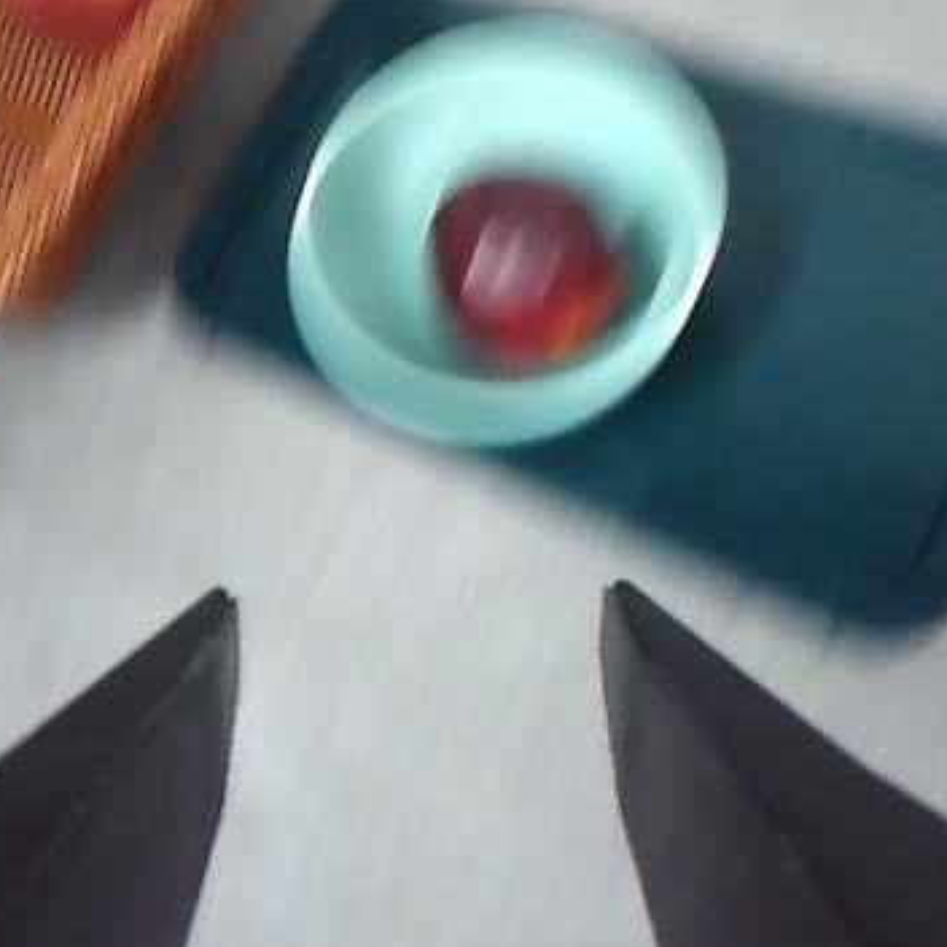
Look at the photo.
Query: If the camera were level and pointing due north, would the tray near 905,369 be toward the west or east?
Result: east
Query: In normalised coordinates running from -1 at the left edge to +1 at the right edge, is the tray near 905,369's horizontal coordinate negative or positive?
Result: positive
